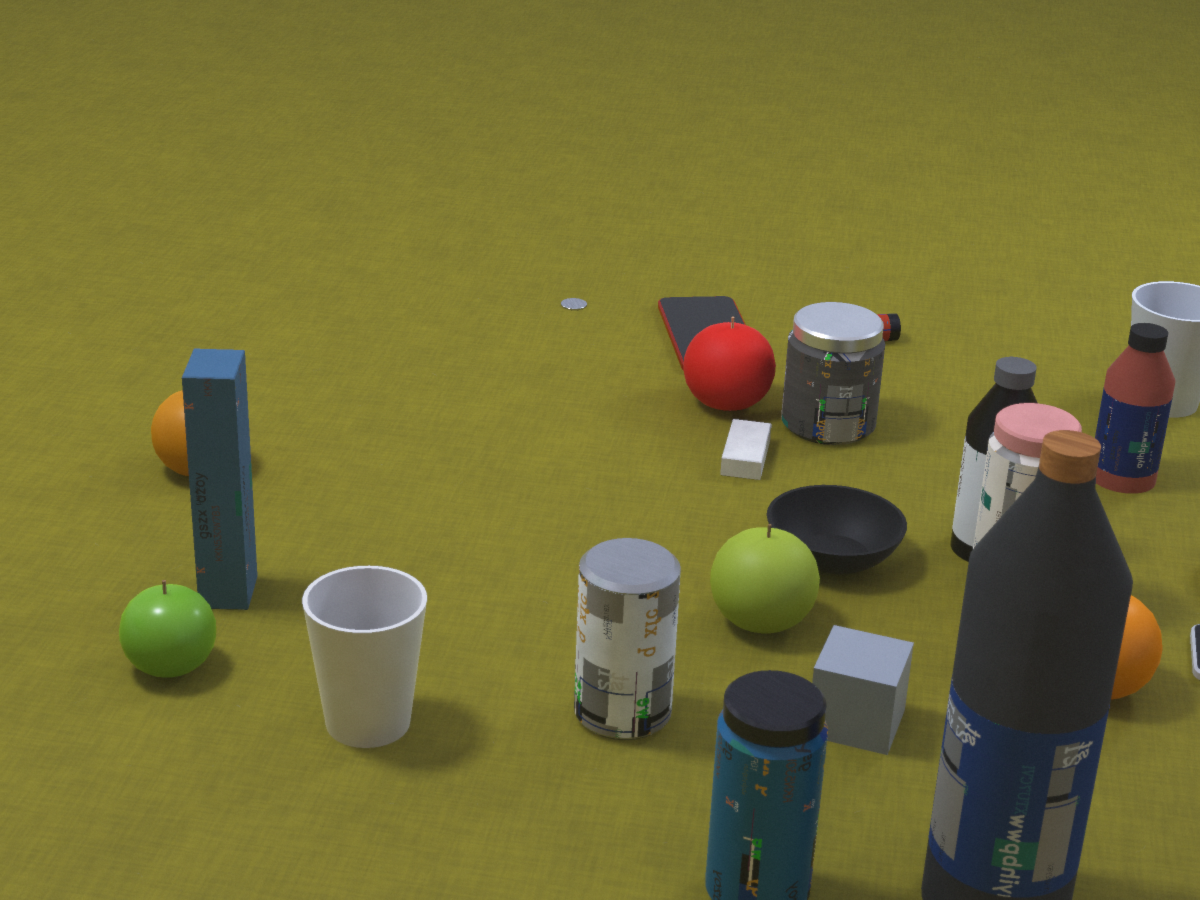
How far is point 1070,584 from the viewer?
103.0 centimetres

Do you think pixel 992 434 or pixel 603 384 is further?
pixel 603 384

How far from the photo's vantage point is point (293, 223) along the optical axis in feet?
6.85

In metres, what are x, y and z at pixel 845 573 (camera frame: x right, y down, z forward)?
(0.186, 0.094, 1.486)

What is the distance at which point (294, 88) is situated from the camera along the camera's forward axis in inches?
97.99

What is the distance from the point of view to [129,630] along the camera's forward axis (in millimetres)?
1322

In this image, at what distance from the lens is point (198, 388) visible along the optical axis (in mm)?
1342

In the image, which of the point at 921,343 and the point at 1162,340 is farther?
the point at 921,343

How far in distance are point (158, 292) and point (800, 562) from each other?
2.666 ft

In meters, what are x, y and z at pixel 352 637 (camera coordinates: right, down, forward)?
(-0.156, 0.118, 1.234)

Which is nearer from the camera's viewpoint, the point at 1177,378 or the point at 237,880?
the point at 237,880

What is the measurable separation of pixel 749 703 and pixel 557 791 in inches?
7.99

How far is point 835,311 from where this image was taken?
5.525ft

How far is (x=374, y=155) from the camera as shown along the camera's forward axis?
2.28 meters

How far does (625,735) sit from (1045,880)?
30.3 centimetres

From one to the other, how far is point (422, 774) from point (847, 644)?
29.6cm

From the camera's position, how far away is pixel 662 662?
1.28 metres

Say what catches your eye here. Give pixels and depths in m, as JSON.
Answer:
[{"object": "jar", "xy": [766, 788], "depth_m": 1.101}, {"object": "cup", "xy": [366, 660], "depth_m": 1.245}]
